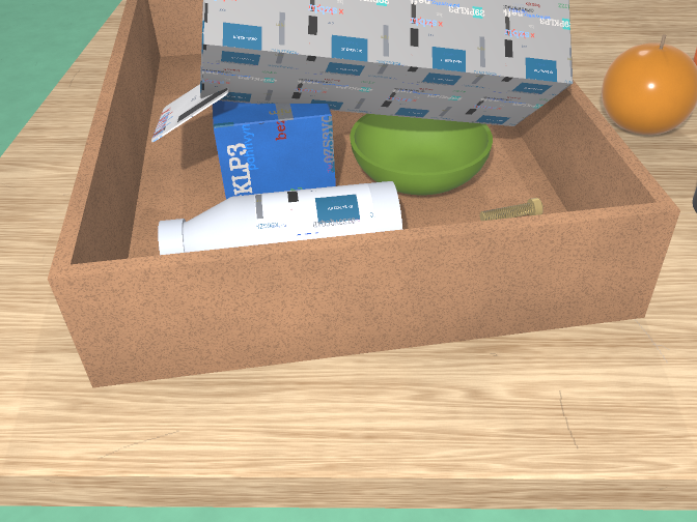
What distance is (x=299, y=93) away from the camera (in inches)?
17.06

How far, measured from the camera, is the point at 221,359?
368 mm

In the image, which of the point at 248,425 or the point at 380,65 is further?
the point at 380,65

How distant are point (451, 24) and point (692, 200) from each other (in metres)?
0.21

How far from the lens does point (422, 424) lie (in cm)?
34.3

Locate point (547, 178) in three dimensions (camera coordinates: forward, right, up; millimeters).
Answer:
(494, 140, 58)

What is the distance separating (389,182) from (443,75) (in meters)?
0.07

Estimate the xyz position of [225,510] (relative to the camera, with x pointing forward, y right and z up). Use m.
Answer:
(1.029, -0.176, -0.359)

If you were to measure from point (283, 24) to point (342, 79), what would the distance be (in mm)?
49

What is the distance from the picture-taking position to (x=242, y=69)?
0.40 metres

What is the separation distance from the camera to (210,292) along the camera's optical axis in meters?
0.34

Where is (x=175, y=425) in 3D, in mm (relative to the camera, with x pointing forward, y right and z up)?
(349, -84, -80)

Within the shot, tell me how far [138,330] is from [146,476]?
0.224 ft

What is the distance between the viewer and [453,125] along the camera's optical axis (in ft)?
1.69

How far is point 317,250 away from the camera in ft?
1.08

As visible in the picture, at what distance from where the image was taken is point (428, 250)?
1.110 feet

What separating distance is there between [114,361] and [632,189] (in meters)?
0.28

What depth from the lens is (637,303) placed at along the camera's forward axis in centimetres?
38.4

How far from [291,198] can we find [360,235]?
77 millimetres
